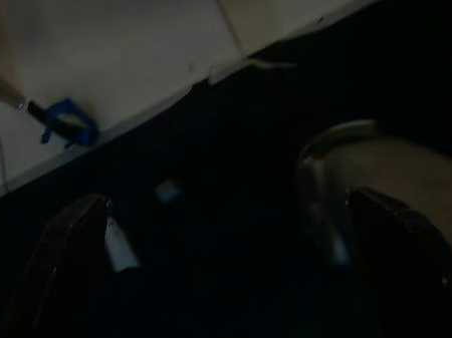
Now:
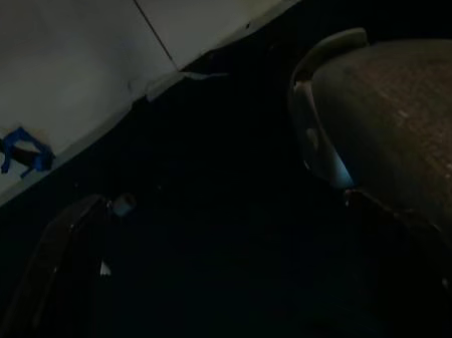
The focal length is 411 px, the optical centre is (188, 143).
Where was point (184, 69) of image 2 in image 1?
[251, 56]
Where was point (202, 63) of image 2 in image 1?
[269, 53]
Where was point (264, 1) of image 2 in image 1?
[338, 0]
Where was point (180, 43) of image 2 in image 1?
[249, 31]
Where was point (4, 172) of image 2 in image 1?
[44, 142]
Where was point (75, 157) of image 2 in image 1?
[123, 136]
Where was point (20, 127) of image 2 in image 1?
[68, 99]
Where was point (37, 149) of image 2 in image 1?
[83, 124]
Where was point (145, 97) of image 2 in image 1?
[206, 80]
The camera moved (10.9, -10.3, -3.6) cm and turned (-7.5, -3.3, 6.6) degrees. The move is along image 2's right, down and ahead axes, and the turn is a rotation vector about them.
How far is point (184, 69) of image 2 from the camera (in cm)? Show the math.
In image 1: (251, 56)
Lens distortion: small
With the camera's turn undone = (251, 56) rotated by (7.5, 3.3, -6.6) degrees = (264, -12)
Parallax in y = -12 - 69 = -81 px
Pixels from centre = -12 - 143 = -155 px
Depth = (focal length · move down - pixels from centre · move ahead) / parallax = (411 · (-10.3) - (-155) · (-3.6)) / (-81) = (-4233.3 - 558) / (-81) = -4791.3 / (-81) = 59.2 cm
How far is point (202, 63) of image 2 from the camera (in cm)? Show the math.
In image 1: (269, 53)
Lens distortion: small
With the camera's turn undone = (269, 53) rotated by (7.5, 3.3, -6.6) degrees = (283, -18)
Parallax in x = 283 - 202 = 81 px
Pixels from centre = 283 - 188 = 95 px
Depth = (focal length · move right - pixels from centre · move ahead) / parallax = (411 · 10.9 - 95 · (-3.6)) / 81 = (4479.9 - (-342)) / 81 = 4821.9 / 81 = 59.5 cm
